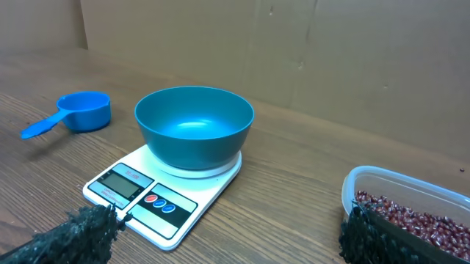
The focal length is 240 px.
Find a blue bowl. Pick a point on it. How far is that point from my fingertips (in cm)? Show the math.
Where the fingertips would meet: pixel (232, 218), depth ≈ 9.5 cm
Blue bowl: pixel (194, 118), depth ≈ 42.0 cm
Forward = object depth − fingertip depth = 42.0 − 9.5 = 32.5 cm
Right of the fingertips ≈ -6.7 cm
Down from the fingertips ≈ -5.7 cm
Total distance = √(forward² + right² + down²) = √(32.5² + (-6.7)² + (-5.7)²) = 33.7 cm
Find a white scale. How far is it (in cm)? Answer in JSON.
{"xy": [165, 193], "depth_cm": 30.5}
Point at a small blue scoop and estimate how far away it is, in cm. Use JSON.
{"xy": [82, 118], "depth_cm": 42.1}
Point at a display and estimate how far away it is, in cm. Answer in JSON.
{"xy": [116, 182], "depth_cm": 31.5}
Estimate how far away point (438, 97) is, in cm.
47.8
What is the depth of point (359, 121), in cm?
56.5
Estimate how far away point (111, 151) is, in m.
0.400
